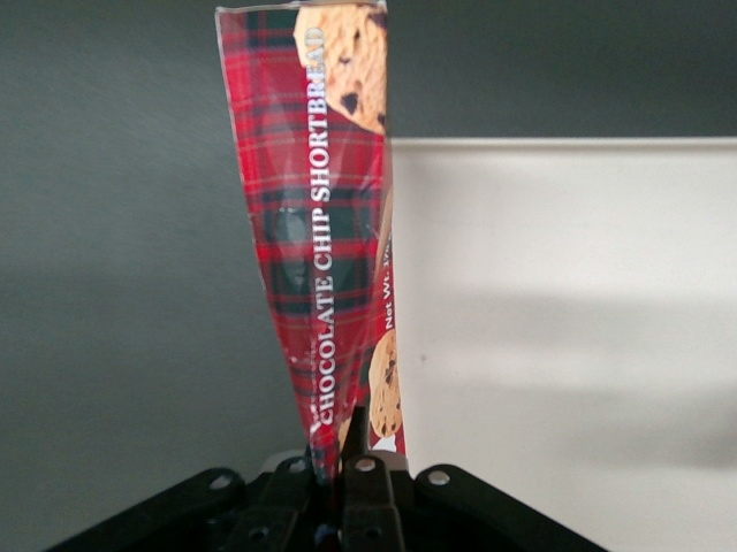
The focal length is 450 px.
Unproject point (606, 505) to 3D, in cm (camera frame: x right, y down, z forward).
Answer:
(15.0, 14.3, 28.3)

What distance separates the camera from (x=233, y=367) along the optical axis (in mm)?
280

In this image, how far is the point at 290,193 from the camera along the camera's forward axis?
97mm

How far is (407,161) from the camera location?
0.259 metres

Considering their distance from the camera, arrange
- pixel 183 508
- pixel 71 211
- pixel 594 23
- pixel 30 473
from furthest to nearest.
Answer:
pixel 30 473 > pixel 71 211 > pixel 594 23 > pixel 183 508

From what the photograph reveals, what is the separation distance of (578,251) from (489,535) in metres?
0.212

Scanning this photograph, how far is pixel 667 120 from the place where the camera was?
0.253m

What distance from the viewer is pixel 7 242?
274 millimetres

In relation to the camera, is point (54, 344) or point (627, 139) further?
point (54, 344)

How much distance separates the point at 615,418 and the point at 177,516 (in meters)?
0.266

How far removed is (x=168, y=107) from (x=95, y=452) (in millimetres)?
225

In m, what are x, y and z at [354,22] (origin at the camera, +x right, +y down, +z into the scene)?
(-0.004, -0.053, 0.091)

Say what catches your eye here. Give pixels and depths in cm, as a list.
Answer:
- red cookie box [328, 207]: 9.8 cm

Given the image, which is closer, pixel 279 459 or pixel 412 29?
pixel 412 29

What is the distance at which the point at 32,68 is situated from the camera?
26.1 centimetres

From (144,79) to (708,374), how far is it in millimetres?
381

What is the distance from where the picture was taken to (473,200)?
0.262 m

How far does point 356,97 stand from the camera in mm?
94
